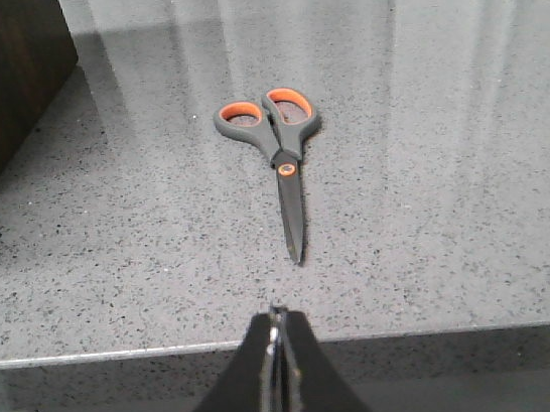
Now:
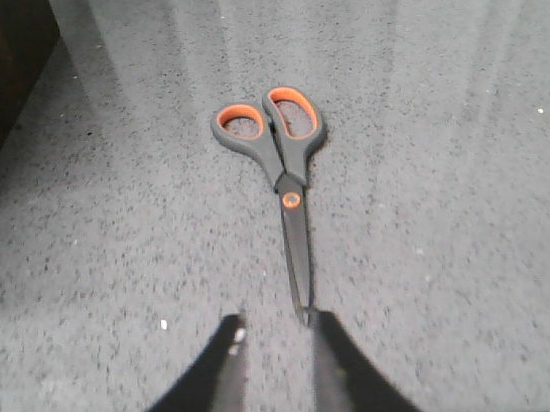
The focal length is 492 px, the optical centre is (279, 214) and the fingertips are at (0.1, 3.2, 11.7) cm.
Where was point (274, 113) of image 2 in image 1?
[272, 107]
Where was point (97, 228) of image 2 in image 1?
[106, 200]
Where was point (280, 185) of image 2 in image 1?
[277, 160]
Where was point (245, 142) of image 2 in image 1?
[244, 129]
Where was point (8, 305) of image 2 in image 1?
[20, 260]
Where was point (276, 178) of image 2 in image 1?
[273, 155]
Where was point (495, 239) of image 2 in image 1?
[479, 194]
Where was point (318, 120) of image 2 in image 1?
[313, 111]
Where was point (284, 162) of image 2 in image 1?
[280, 142]
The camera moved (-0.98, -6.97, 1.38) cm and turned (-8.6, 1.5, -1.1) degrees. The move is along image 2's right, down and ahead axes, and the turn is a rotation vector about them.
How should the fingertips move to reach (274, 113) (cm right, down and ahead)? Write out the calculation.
Same point in image 1: (272, 107)
Lens distortion: small
With the camera's turn undone = (272, 107) rotated by (8.6, -1.5, 1.1) degrees = (261, 26)
Disparity in y = 26 - 113 = -87 px
Pixels from centre = 26 - 214 = -188 px
Depth = (focal length * move down - pixels from centre * move ahead) / disparity = (492 * (-6.97) - (-188) * 1.38) / (-87) = (-3429.24 - (-259.44)) / (-87) = -3169.8 / (-87) = 36.4 cm
Right of the camera = (x - centre x) * depth / focal length = (274 - 279) * 36.4 / 492 = -0.4 cm
Down from the camera = (y - centre y) * depth / focal length = (113 - 214) * 36.4 / 492 = -7.5 cm
From the fingertips = (right, down, depth) - fingertips = (-0.4, -7.5, 36.4) - (0.1, 3.2, 11.7) = (-0.5, -10.7, 24.7) cm
Is that point where the fingertips would close? no
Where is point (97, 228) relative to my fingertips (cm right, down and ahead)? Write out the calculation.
Same point in image 1: (106, 200)
Lens distortion: small
With the camera's turn undone = (106, 200) rotated by (8.6, -1.5, 1.1) degrees = (89, 121)
Disparity in y = 121 - 228 = -107 px
Pixels from centre = 121 - 214 = -93 px
Depth = (focal length * move down - pixels from centre * move ahead) / disparity = (492 * (-6.97) - (-93) * 1.38) / (-107) = (-3429.24 - (-128.34)) / (-107) = -3300.9 / (-107) = 30.8 cm
Right of the camera = (x - centre x) * depth / focal length = (97 - 279) * 30.8 / 492 = -11.4 cm
Down from the camera = (y - centre y) * depth / focal length = (228 - 214) * 30.8 / 492 = 0.9 cm
From the fingertips = (right, down, depth) - fingertips = (-11.4, 0.9, 30.8) - (0.1, 3.2, 11.7) = (-11.5, -2.3, 19.1) cm
Is that point where the fingertips would close? no
